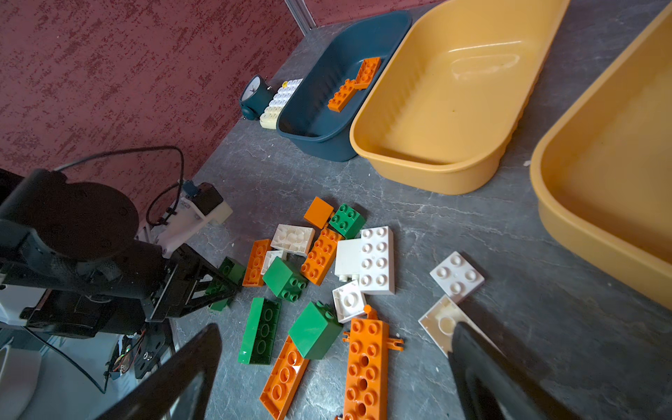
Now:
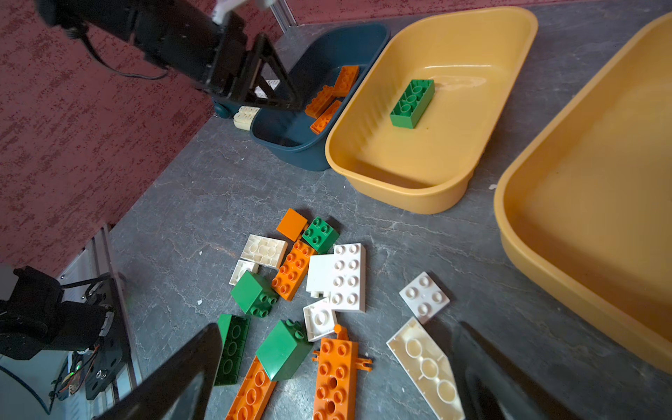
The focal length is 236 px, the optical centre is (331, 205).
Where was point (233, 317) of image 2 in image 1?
[265, 301]
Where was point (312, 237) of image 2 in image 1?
[338, 223]
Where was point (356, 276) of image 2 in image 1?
[384, 258]
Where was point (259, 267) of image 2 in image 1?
[288, 255]
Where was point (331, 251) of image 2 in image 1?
[358, 235]
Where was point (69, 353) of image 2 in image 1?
[120, 337]
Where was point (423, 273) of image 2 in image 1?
[455, 252]
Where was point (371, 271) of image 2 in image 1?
[400, 254]
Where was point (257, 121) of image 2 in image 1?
[282, 117]
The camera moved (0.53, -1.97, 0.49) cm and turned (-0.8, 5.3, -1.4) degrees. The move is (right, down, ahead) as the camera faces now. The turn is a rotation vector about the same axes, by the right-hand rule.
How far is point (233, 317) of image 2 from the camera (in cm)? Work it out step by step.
In image 1: (265, 301)
Lens distortion: small, but non-square pixels can throw off triangulation
Estimated depth ~ 27.6 cm
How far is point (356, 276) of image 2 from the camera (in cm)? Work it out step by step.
In image 1: (384, 258)
Lens distortion: small
With the camera's turn undone = (384, 258) rotated by (0.8, -5.3, 1.4) degrees = (360, 255)
Parallax in y = 255 - 276 = -21 px
Pixels from centre = 255 - 205 = 50 px
Depth = (focal length * move down - pixels from centre * move ahead) / parallax = (236 * (-1.97) - 50 * 0.49) / (-21) = (-464.92 - 24.5) / (-21) = -489.42 / (-21) = 23.3 cm
